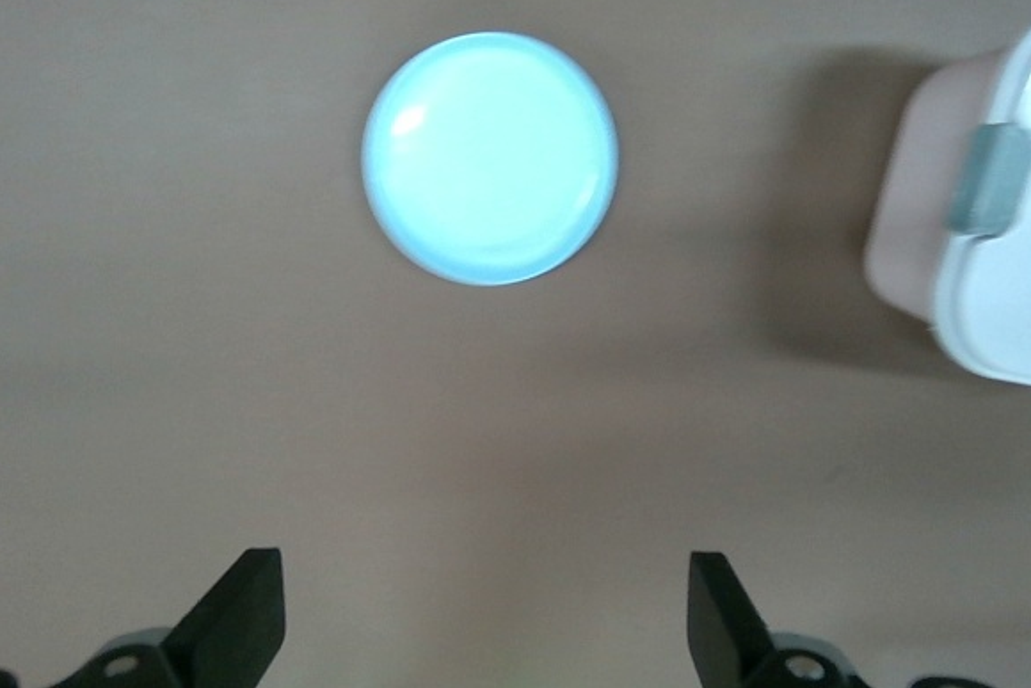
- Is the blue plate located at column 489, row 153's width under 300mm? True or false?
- true
